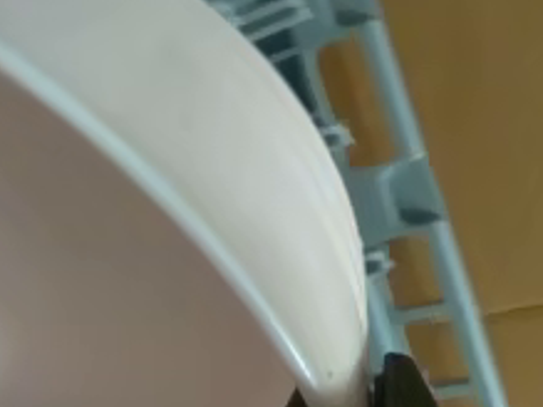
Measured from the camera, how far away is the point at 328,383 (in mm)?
86

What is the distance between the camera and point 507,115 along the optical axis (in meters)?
0.49

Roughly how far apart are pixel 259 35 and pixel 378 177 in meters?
0.09

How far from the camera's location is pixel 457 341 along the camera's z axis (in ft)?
1.19

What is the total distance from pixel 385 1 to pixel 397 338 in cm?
24.0

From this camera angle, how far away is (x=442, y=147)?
51.9 cm

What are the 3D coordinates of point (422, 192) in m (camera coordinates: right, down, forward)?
(0.068, -0.005, 0.358)

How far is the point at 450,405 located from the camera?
37.5 cm

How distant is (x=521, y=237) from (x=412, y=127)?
0.19 meters

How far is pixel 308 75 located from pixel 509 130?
7.30 inches

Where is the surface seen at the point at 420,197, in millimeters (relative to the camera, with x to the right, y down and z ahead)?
(67, -3, 359)

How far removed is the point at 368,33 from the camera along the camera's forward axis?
1.144 feet

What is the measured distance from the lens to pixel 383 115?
361mm

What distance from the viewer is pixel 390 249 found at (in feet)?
1.20

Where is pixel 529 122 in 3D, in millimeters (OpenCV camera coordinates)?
(160, -50, 485)

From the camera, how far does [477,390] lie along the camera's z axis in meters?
0.36

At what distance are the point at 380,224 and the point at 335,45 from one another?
0.08 m
